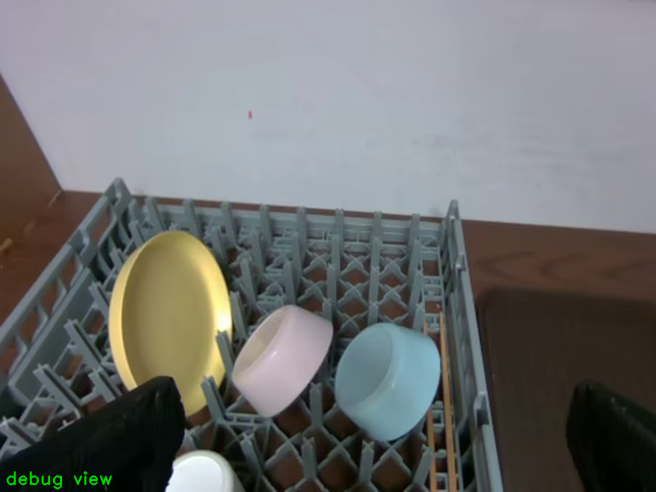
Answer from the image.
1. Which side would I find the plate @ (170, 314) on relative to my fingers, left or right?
left
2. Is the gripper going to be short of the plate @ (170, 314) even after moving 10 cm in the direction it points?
yes
